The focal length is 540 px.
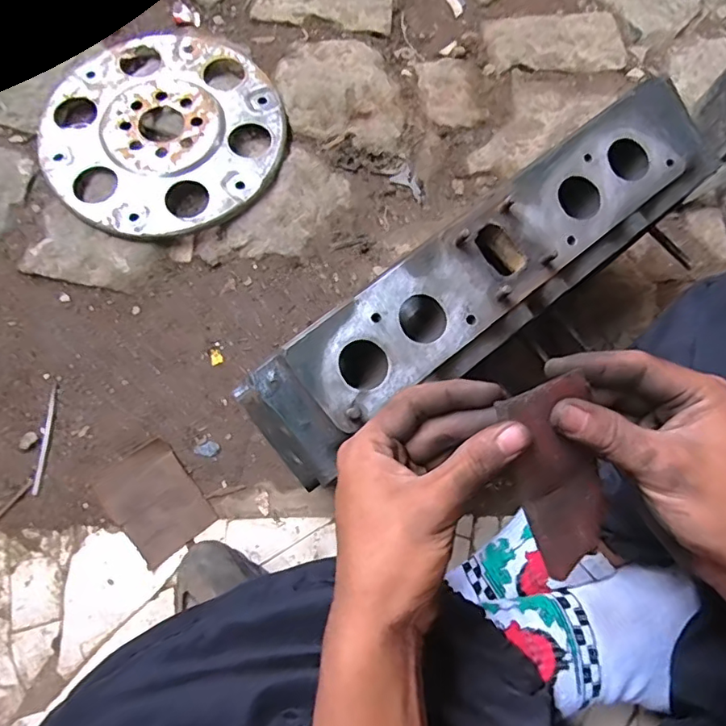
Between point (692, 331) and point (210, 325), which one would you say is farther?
point (210, 325)

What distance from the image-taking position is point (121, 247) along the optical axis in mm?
559

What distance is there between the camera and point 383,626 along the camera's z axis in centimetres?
25.1

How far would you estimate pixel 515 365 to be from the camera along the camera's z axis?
0.450 metres

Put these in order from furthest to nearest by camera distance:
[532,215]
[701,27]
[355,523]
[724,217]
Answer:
1. [701,27]
2. [724,217]
3. [532,215]
4. [355,523]

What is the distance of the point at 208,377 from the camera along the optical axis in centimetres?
54.1

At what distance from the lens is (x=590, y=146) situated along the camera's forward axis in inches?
16.34

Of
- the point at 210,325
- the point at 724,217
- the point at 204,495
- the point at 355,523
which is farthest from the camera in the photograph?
the point at 724,217

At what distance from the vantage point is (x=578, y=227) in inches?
15.98

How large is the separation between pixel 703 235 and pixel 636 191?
28.7cm

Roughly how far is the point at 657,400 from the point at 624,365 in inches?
1.14

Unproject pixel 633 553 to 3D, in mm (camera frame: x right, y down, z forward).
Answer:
(198, 139, 391)

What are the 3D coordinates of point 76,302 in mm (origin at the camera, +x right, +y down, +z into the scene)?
(-295, -62, 550)

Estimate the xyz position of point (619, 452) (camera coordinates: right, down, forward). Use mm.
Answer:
(130, 45, 272)

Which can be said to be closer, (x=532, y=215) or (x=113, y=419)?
(x=532, y=215)

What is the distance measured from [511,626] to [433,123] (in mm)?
545

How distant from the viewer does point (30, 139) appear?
23.19 inches

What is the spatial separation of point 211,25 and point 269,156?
22.3 cm

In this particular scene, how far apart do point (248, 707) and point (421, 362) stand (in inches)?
9.00

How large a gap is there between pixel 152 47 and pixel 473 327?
0.527 meters

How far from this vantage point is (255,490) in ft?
1.669

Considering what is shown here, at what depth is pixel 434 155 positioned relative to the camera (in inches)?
24.78

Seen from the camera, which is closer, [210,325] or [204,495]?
[204,495]
